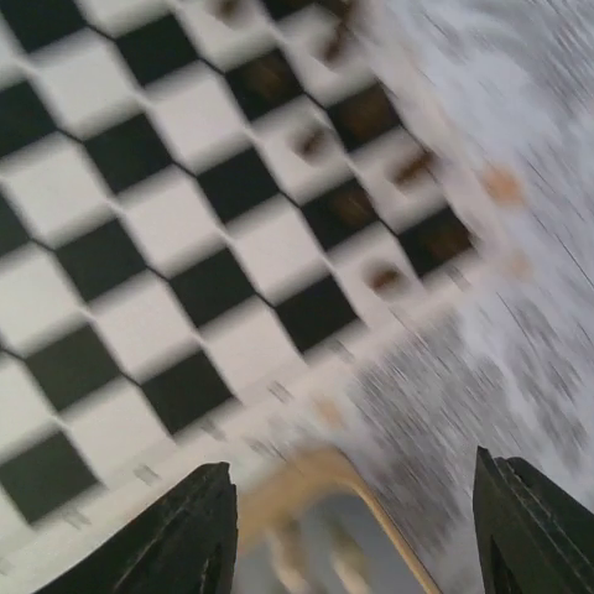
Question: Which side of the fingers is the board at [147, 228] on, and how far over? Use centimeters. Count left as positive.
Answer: 10.6

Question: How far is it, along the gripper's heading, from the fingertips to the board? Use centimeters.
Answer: 17.0

